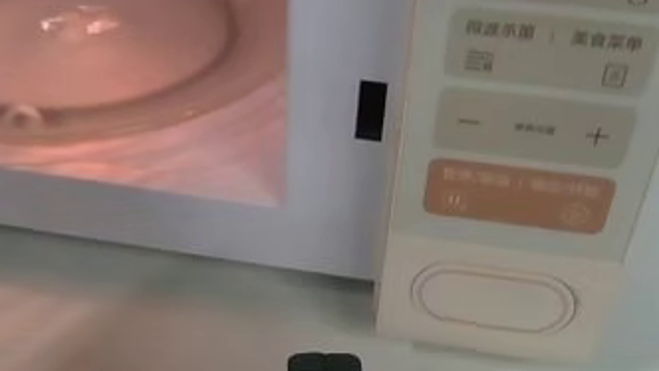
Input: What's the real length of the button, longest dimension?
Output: 6.5 cm
